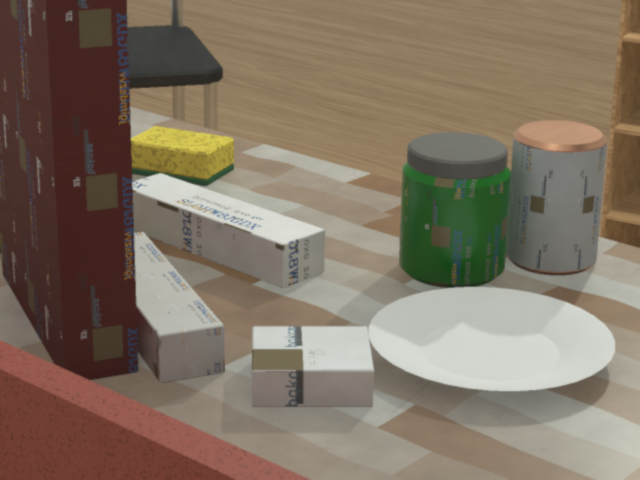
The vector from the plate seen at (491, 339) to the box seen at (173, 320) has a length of 9.1 inches.
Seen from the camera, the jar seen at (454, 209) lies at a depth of 44.4 inches.
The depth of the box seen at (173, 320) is 39.6 inches.
